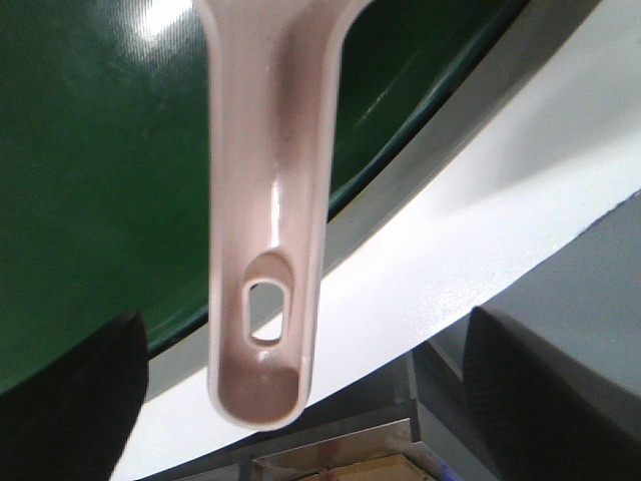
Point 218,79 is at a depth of 11 cm.
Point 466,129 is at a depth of 15 cm.
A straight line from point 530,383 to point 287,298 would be 7 cm long.
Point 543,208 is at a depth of 16 cm.
